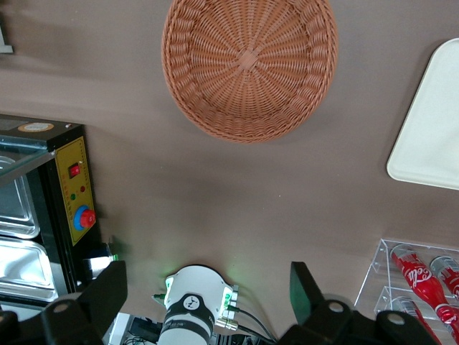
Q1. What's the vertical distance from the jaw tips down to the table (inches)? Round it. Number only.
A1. 17

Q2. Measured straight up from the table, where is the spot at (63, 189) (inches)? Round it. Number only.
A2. 4

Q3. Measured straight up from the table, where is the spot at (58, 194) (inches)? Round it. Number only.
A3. 5

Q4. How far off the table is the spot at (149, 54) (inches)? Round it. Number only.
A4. 0

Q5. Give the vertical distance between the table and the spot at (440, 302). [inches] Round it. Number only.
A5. 6

